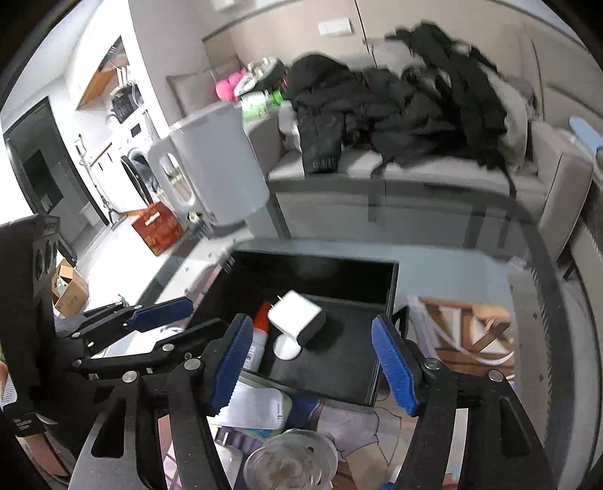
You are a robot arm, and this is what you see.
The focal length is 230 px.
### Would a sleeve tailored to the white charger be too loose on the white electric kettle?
No

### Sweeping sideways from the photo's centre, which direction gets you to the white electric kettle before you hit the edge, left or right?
Left

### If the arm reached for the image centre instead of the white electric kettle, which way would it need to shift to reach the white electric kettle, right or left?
Left

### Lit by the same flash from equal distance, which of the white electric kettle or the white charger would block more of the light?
The white electric kettle

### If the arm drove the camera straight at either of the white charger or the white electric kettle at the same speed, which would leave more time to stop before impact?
The white electric kettle

